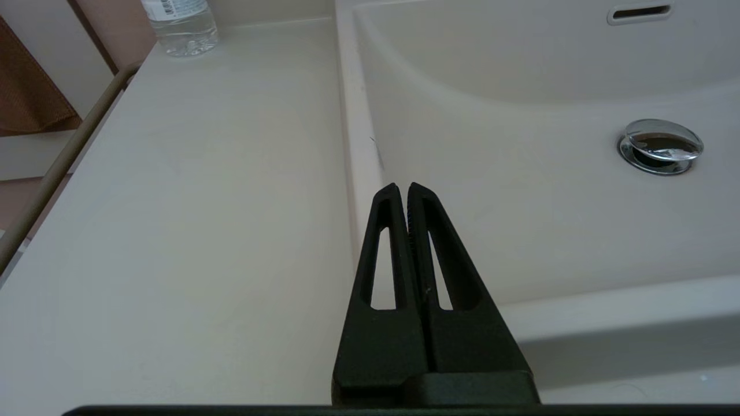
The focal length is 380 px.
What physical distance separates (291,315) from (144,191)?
19.2cm

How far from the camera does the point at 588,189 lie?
34.0 cm

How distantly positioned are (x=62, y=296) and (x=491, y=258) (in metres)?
0.33

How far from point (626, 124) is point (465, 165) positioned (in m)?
0.19

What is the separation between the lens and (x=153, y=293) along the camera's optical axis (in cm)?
27.6

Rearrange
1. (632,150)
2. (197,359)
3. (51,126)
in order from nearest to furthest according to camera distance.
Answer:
1. (197,359)
2. (632,150)
3. (51,126)

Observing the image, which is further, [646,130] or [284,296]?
[646,130]

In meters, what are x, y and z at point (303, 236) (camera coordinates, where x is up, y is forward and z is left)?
(-0.018, 0.298, 0.051)

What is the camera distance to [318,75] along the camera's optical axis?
17.50 inches

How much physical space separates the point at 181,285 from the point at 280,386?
0.11 meters

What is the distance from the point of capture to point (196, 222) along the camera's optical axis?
1.033 ft

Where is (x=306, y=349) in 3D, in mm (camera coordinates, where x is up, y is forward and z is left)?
(-87, 241, 39)

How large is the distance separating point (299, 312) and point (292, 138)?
0.608 feet

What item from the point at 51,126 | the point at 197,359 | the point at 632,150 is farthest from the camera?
the point at 51,126

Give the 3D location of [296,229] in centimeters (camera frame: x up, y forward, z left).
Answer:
(-1.2, 30.4, 5.8)

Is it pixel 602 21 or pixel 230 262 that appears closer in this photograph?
pixel 230 262

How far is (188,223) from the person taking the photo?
314 mm

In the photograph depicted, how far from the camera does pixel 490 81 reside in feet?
1.34

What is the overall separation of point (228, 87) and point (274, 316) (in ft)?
0.97

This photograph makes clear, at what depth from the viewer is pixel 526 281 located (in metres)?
0.28

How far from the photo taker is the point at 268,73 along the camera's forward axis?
453 mm

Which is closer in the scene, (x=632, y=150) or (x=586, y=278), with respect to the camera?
(x=586, y=278)

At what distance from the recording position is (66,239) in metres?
0.31
